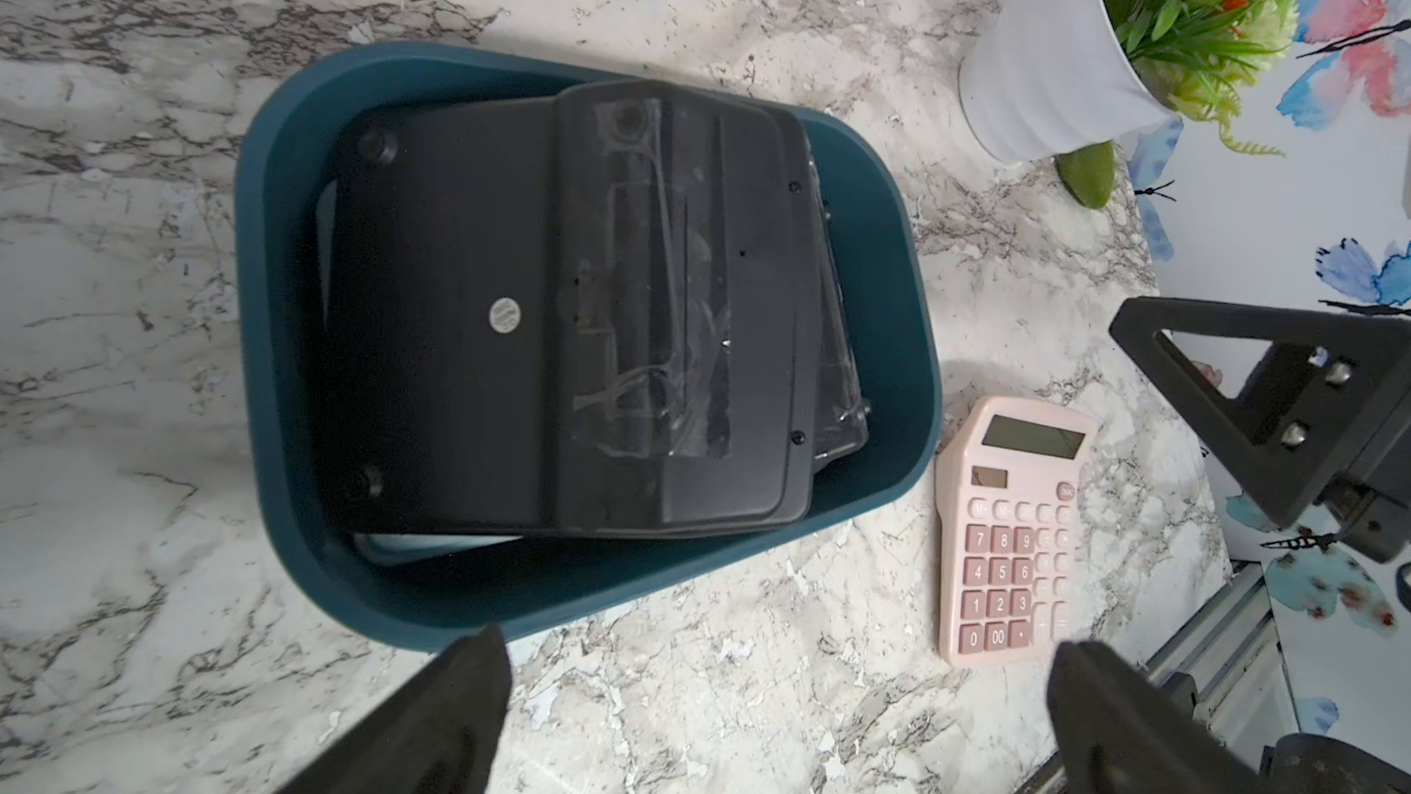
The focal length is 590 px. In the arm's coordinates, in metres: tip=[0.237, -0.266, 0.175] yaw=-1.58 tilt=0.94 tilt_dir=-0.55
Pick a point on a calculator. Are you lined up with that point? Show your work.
Calculator: pixel (1008, 467)
Going straight down, the gripper lands at: (586, 604)
Gap right in the picture ≈ 0.260 m
Gap up in the picture ≈ 0.050 m
Picture right, in the arm's axes = (cos(yaw), sin(yaw)) = (cos(-1.58), sin(-1.58)) = (-0.009, -1.000)
Picture up, in the arm's axes = (-sin(yaw), cos(yaw)) = (1.000, -0.009)
Move = gap right × picture right + gap up × picture up = 0.260 × (-0.009, -1.000) + 0.050 × (1.000, -0.009) = (0.048, -0.260) m
Goal = tip + move = (0.237, -0.266) + (0.048, -0.260) = (0.285, -0.526) m
Length of the move = √(0.048² + (-0.260)²) = 0.264 m
Lined up (within 0.02 m)? 0.264 ≥ 0.02, so no
